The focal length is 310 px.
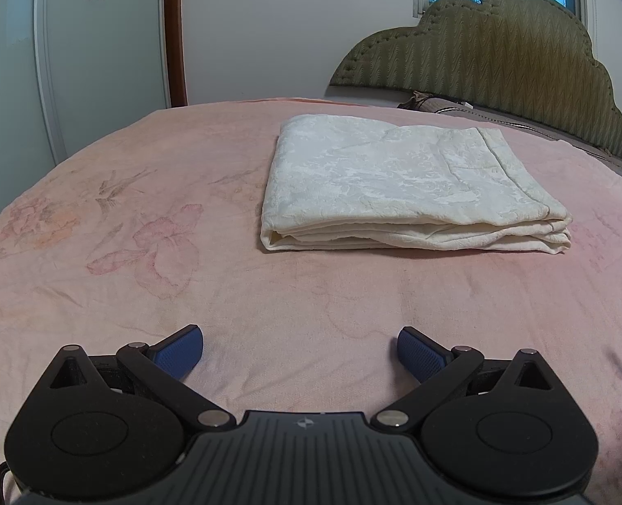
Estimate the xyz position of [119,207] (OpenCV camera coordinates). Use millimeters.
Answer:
(-179, -44, 245)

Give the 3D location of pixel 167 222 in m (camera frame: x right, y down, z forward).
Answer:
(-0.116, -0.025, 0.230)

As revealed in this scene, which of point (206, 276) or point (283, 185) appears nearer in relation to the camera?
point (206, 276)

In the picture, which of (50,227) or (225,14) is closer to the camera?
(50,227)

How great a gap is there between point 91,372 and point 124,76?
136.6 cm

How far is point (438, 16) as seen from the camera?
1.073 meters

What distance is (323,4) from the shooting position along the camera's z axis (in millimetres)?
1122

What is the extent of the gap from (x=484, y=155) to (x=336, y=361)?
0.308 meters

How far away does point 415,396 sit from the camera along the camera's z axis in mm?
71

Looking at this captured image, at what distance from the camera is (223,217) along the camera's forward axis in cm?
23.9

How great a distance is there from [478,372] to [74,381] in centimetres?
13.3

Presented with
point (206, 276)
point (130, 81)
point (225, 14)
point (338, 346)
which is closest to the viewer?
point (338, 346)

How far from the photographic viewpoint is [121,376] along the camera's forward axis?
0.082 m

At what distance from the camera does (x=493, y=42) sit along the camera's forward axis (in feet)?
3.543

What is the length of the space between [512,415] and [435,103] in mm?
1383

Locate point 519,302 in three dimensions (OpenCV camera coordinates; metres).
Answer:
(0.147, 0.034, 0.178)

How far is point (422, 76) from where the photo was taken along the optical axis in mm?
1271

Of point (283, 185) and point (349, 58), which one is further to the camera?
point (349, 58)

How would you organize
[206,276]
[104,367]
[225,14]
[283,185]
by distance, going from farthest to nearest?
[225,14]
[283,185]
[206,276]
[104,367]

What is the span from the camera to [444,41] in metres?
1.142

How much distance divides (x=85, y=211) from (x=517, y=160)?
0.474m

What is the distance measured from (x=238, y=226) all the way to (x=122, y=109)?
46.80 inches

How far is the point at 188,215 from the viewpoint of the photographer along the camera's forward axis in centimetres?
23.9
